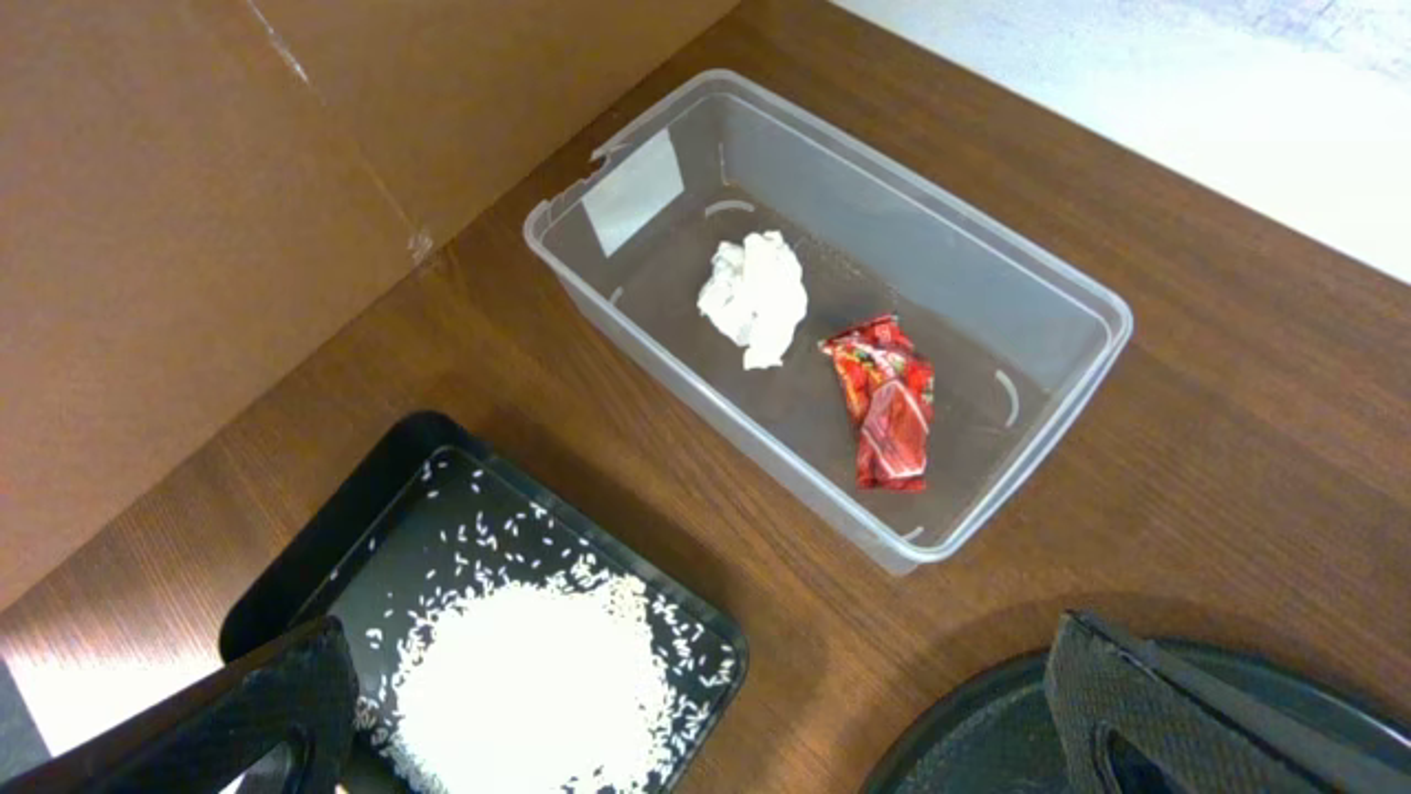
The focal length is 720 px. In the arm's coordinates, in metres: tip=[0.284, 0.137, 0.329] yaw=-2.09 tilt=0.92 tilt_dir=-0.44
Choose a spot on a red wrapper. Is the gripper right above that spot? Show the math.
Red wrapper: pixel (885, 373)
Going straight down, the gripper lands at: (770, 729)
Offset right in the image ≈ 0.077 m
Offset up in the image ≈ 0.198 m
Image right, in the arm's axes = (cos(yaw), sin(yaw)) = (cos(-2.09), sin(-2.09)) = (-0.496, -0.868)
Image up, in the arm's axes = (-sin(yaw), cos(yaw)) = (0.868, -0.496)
Move = offset right × image right + offset up × image up = 0.077 × (-0.496, -0.868) + 0.198 × (0.868, -0.496) = (0.134, -0.165) m
Goal = tip + move = (0.284, 0.137) + (0.134, -0.165) = (0.418, -0.028) m
Length of the move = √(0.134² + (-0.165)²) = 0.213 m
Lined up (within 0.02 m)? 0.213 ≥ 0.02, so no
